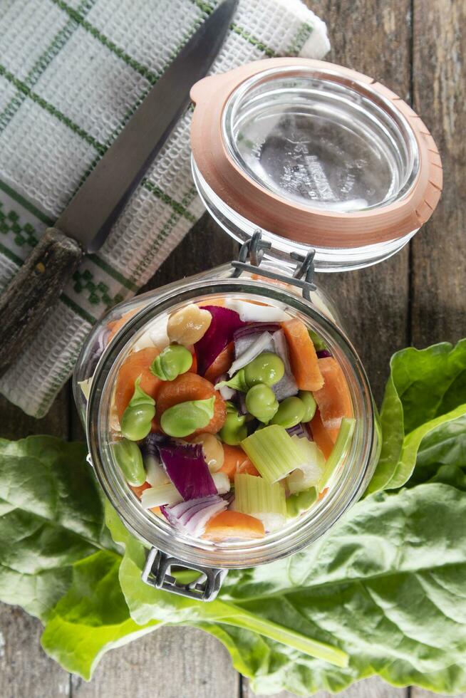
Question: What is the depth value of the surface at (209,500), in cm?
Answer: 36 cm.

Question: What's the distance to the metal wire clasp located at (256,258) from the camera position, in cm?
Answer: 37 cm.

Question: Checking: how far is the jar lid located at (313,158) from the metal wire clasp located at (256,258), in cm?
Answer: 6 cm.

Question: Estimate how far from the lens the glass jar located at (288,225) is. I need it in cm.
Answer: 37 cm.

